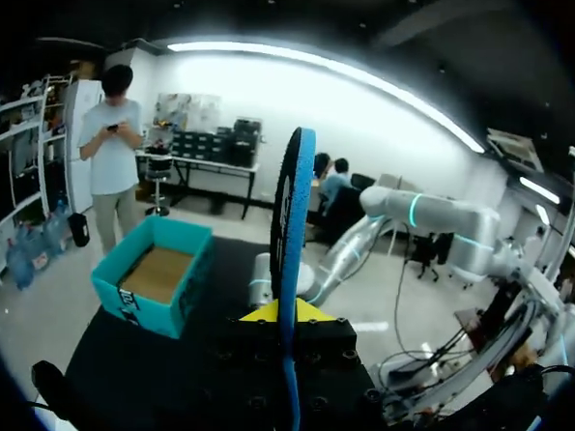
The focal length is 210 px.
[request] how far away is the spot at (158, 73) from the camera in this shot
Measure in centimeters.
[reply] 235cm.
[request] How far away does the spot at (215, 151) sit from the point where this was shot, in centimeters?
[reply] 258cm.
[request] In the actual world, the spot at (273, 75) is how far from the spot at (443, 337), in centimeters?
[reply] 411cm.
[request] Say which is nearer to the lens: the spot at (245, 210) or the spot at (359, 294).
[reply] The spot at (359, 294).
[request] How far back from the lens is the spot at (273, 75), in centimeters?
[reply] 256cm.
